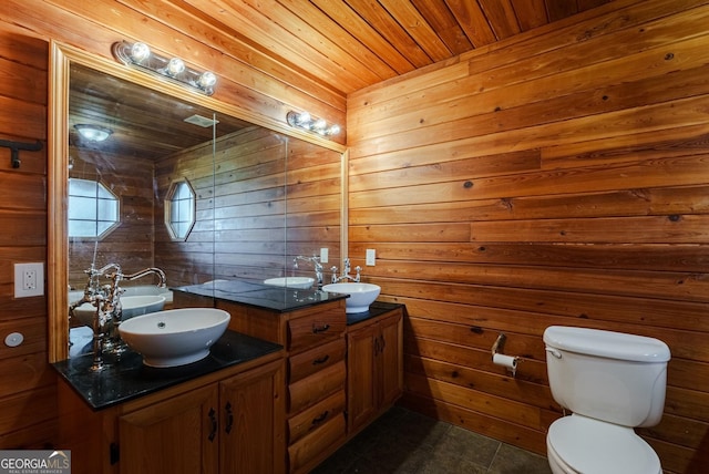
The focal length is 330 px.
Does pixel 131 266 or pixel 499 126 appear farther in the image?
pixel 499 126

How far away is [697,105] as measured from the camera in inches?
61.1

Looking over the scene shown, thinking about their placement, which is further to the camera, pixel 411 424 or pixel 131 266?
pixel 411 424

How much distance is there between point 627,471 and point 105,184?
2.35m

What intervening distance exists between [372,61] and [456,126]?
0.72 m

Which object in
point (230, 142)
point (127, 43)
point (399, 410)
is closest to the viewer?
point (127, 43)

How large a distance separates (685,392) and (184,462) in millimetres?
2200

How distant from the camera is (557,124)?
1875 mm

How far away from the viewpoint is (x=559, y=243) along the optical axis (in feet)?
6.10

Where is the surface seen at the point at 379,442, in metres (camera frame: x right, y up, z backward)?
(0.15, -1.27, -2.05)

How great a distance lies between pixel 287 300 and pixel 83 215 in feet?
3.20

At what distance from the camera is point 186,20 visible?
1.71 metres

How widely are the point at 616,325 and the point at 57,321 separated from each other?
8.32ft

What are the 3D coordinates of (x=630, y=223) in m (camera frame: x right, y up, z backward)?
(1.39, 0.07, -1.68)

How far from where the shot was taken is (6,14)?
1.21m

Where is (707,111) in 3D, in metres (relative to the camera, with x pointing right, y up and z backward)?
(1.62, 0.58, -1.53)

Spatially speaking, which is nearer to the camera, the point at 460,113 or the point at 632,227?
the point at 632,227

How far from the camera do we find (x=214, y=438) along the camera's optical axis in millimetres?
1285

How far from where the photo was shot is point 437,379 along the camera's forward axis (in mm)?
2307

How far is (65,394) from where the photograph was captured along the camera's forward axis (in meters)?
1.22

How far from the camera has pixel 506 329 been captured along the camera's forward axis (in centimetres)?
202

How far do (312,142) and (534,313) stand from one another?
1.86 metres

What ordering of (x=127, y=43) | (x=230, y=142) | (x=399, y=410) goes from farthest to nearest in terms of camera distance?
(x=399, y=410) > (x=230, y=142) > (x=127, y=43)
